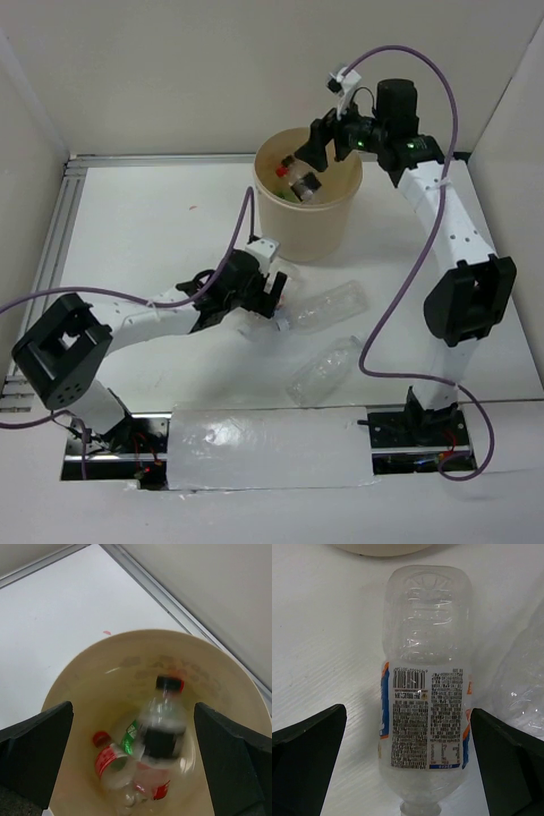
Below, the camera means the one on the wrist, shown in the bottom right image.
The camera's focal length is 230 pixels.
Prompt: Is the labelled bottle near (426, 720) on the left or right of the gripper as seen in the photo?
Response: The answer is right.

Prompt: Tell me the distance from the camera to the labelled bottle near (426, 720). [centimetres]
Response: Roughly 14.8 centimeters.

